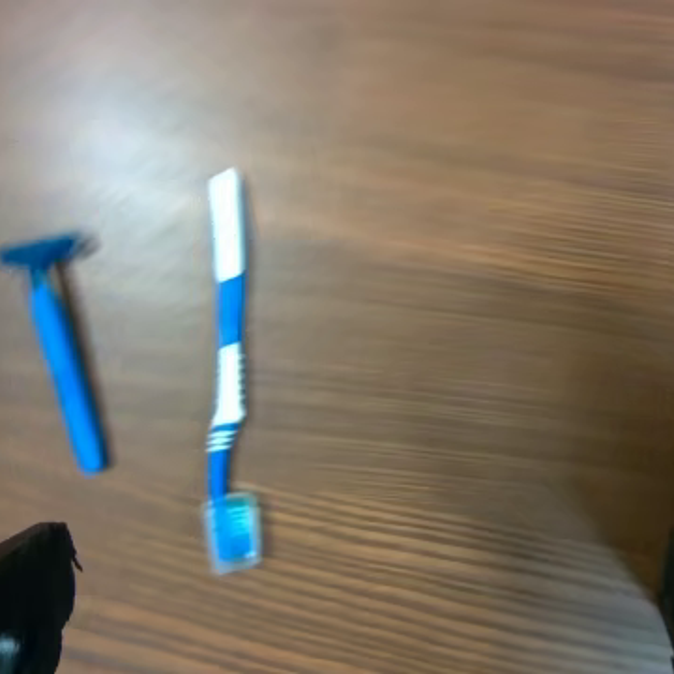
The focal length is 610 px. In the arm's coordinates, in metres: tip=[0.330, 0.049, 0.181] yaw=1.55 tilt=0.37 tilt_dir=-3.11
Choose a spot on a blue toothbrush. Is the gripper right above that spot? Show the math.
Blue toothbrush: at (229, 512)
Going straight down, the gripper lands at: (376, 374)
Offset right in the image: about -0.070 m
Offset up in the image: about -0.066 m
Image right, in the arm's axes = (cos(yaw), sin(yaw)) = (cos(1.55), sin(1.55)) = (0.021, 1.000)
Image up, in the arm's axes = (-sin(yaw), cos(yaw)) = (-1.000, 0.021)
Move = offset right * image right + offset up * image up = -0.070 * (0.021, 1.000) + (-0.066) * (-1.000, 0.021) = (0.065, -0.071) m
Goal = tip + move = (0.330, 0.049) + (0.065, -0.071) = (0.395, -0.022) m
Length of the move = sqrt(0.065^2 + (-0.071)^2) = 0.096 m
Lined up (within 0.02 m)? 0.096 >= 0.02, so no
